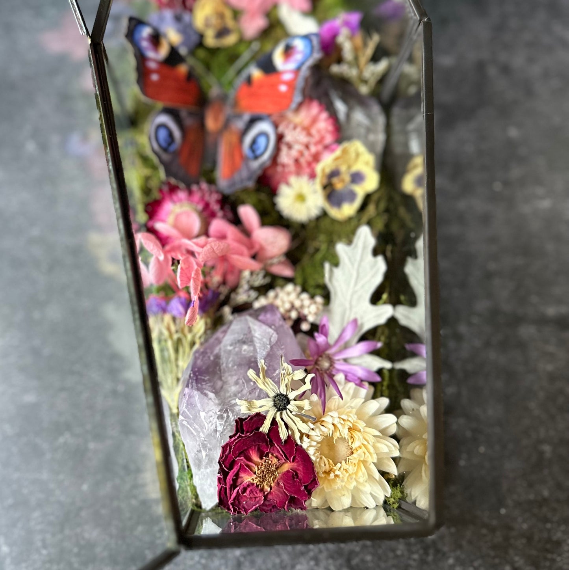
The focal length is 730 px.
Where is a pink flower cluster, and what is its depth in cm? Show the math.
Location: (210, 252)
Opposite edges: (140, 262), (289, 246)
Size in pixels = sqrt((289 - 140)**2 + (262 - 246)**2) = 150 px
Real size ~ 5.6 cm
Distance = focal length * real size / size in pixels = 730 * 5.6 / 150 = 27.3 cm
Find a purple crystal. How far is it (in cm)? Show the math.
Location: (227, 385)
Opposite edges: (201, 505), (270, 305)
Size in pixels = sqrt((270 - 201)**2 + (505 - 305)**2) = 212 px
Real size ~ 7.1 cm
Distance = focal length * real size / size in pixels = 730 * 7.1 / 212 = 24.4 cm
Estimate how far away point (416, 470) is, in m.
0.237
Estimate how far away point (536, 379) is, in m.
0.337
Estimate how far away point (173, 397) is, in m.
0.255
